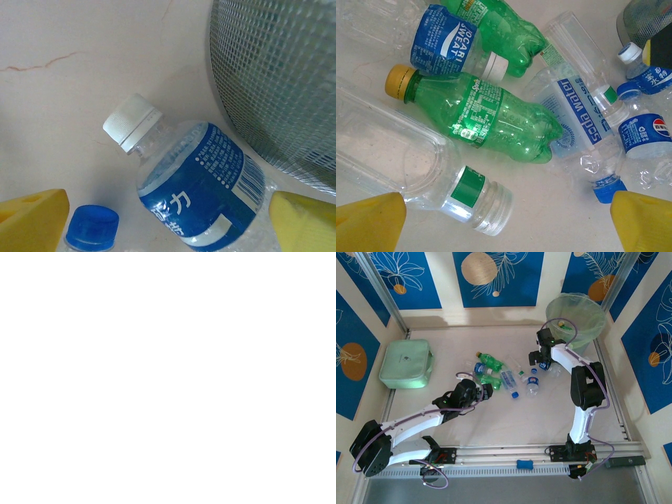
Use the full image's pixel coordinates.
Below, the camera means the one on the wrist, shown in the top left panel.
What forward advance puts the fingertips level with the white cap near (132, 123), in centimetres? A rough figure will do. 3
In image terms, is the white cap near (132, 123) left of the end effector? Yes
